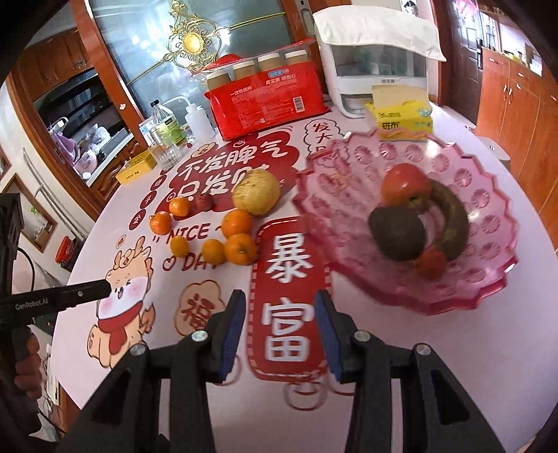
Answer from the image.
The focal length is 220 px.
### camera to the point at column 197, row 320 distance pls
24.1 centimeters.

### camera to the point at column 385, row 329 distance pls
18.1 centimeters.

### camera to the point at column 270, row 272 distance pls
25.7 centimeters.

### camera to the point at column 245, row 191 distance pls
27.9 centimeters.

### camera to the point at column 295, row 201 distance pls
21.6 centimeters.

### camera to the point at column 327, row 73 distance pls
39.1 centimeters.

